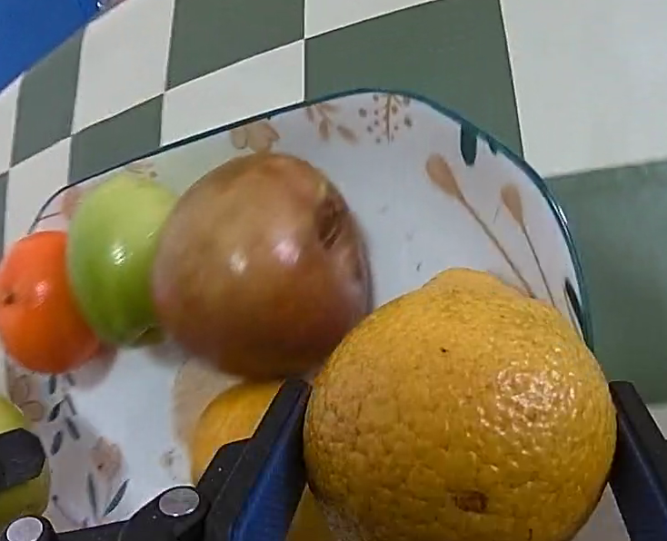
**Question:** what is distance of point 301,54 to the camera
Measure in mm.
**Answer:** about 215mm

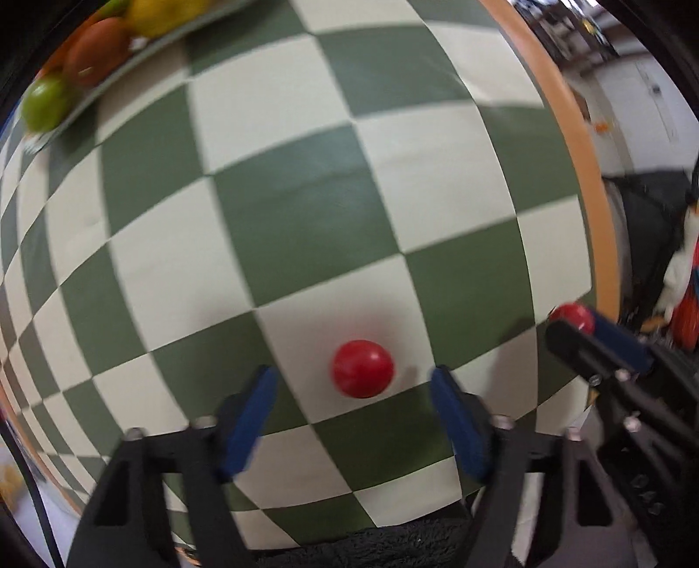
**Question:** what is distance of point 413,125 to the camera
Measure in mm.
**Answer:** about 135mm

